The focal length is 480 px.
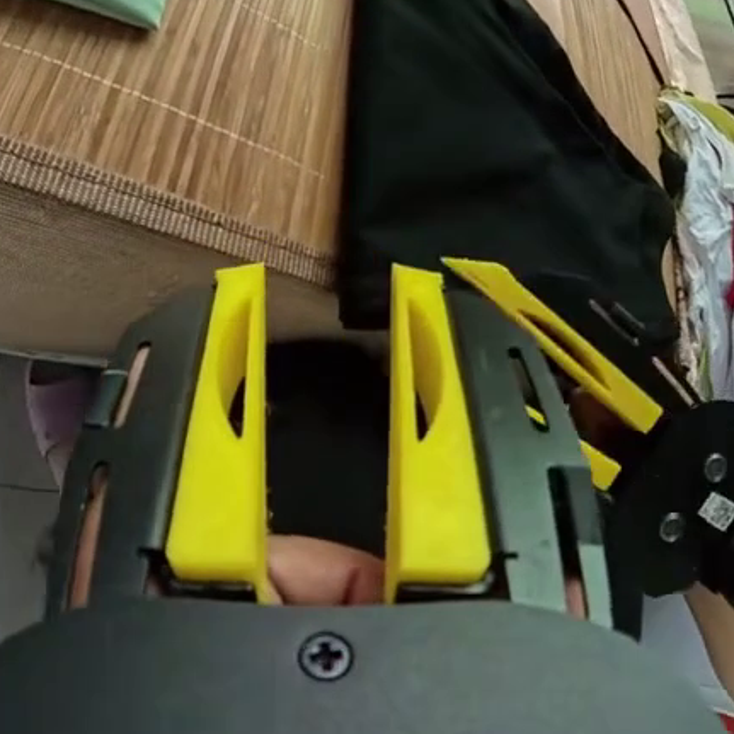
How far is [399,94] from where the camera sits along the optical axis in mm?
244

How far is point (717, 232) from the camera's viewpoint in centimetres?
81.4

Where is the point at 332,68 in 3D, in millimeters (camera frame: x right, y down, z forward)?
(-18, -172, 244)

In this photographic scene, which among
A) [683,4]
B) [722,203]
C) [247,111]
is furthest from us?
[683,4]

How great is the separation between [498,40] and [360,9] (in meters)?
0.123

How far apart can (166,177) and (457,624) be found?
194 mm

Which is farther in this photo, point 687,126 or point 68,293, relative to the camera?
point 687,126

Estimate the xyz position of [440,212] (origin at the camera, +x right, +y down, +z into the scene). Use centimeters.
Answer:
(4.4, -9.0, 27.2)

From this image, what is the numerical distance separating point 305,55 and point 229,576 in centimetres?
26.2

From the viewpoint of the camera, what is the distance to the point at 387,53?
0.237 meters

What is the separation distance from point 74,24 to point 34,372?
2.141ft

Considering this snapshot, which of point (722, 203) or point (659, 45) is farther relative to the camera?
point (659, 45)

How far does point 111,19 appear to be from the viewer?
0.511ft

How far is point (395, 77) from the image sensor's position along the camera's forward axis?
24.1cm

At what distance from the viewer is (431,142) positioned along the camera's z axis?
0.857ft

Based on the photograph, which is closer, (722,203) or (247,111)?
(247,111)

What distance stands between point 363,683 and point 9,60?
0.734ft

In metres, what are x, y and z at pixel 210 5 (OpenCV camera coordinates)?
(-0.077, -0.180, 0.188)

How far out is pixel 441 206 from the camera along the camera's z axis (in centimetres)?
27.3

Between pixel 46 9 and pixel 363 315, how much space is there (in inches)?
8.26

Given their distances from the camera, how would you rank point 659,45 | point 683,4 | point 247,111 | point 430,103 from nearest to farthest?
point 247,111
point 430,103
point 659,45
point 683,4

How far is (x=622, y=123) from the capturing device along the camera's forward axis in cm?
67.8

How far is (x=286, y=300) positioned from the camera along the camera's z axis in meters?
0.254
